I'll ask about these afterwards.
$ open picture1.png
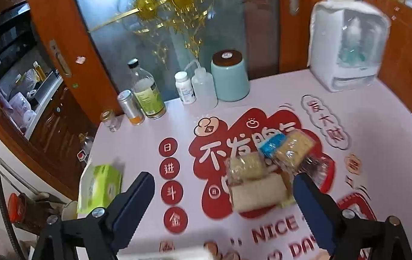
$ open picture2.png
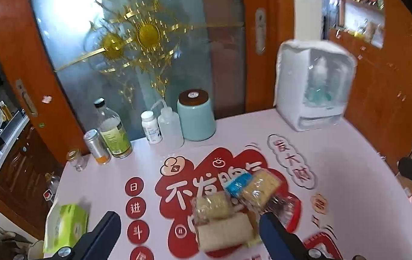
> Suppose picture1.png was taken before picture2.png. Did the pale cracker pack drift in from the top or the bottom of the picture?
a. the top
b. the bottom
a
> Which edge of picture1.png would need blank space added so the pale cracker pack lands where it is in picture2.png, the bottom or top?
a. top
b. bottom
a
